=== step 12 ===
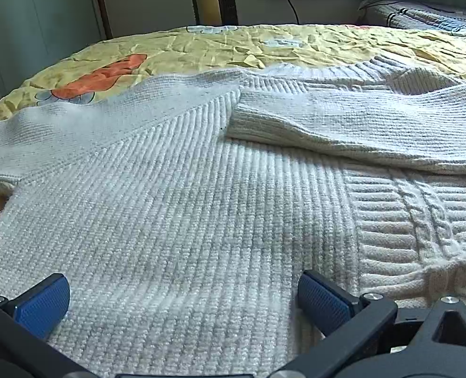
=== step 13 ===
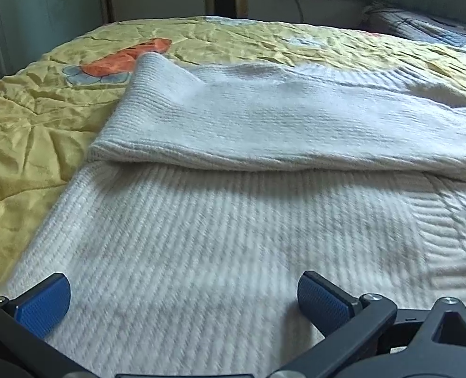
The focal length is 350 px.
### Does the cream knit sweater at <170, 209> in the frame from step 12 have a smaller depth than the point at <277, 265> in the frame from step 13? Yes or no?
no

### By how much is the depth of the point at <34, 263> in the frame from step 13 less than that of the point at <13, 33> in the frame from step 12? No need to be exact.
0.69 m

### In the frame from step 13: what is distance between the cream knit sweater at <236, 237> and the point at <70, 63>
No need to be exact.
0.42 m

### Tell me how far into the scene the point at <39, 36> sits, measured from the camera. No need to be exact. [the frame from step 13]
0.93 m

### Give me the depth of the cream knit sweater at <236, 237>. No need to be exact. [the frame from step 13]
0.18 m

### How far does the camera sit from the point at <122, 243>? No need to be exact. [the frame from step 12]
0.18 m

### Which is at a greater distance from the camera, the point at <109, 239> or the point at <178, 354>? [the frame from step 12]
the point at <109, 239>

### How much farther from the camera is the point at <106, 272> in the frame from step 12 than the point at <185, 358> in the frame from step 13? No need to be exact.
0.03 m

